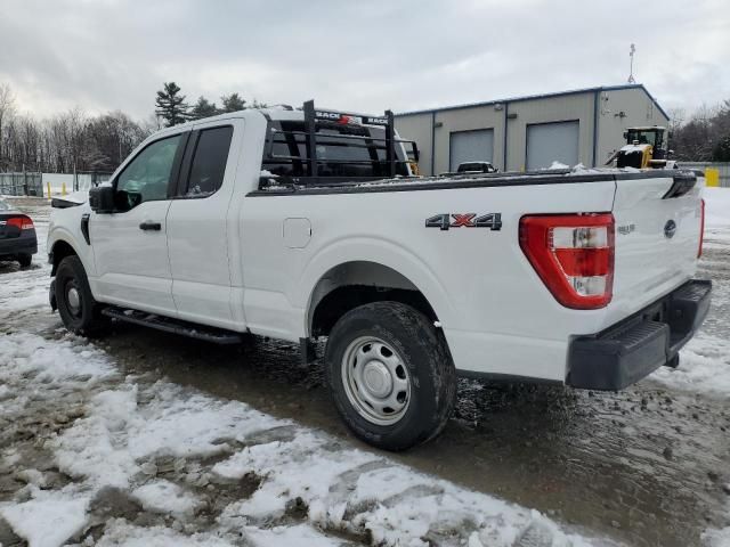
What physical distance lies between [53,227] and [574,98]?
2289cm

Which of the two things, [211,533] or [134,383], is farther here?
[134,383]

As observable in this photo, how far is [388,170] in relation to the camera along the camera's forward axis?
538 centimetres

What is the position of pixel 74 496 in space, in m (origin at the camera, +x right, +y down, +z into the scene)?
(-1.45, 1.11, 3.03)

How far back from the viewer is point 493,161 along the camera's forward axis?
27609 mm

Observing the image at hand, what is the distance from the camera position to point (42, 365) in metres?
5.11

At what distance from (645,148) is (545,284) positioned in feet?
42.0

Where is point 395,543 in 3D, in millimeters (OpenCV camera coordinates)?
(130, 1159, 2605)

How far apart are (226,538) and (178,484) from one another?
589mm

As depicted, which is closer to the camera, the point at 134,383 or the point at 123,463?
the point at 123,463

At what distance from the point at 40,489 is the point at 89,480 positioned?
232 mm

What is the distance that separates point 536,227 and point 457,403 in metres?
1.93

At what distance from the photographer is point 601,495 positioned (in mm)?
3002

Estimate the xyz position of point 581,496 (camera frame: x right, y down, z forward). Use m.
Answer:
(1.06, 1.10, 2.99)

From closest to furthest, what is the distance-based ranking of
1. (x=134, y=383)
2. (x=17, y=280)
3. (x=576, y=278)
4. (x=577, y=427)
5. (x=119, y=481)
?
(x=576, y=278) < (x=119, y=481) < (x=577, y=427) < (x=134, y=383) < (x=17, y=280)

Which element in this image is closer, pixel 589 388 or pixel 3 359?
pixel 589 388

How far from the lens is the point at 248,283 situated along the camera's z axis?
160 inches

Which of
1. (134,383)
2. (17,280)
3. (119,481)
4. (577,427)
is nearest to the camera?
(119,481)

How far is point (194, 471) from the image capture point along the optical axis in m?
3.27

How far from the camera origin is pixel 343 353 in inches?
140

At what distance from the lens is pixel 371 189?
3320 mm

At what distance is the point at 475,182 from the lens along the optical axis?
290cm

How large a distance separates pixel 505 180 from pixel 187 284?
268 cm
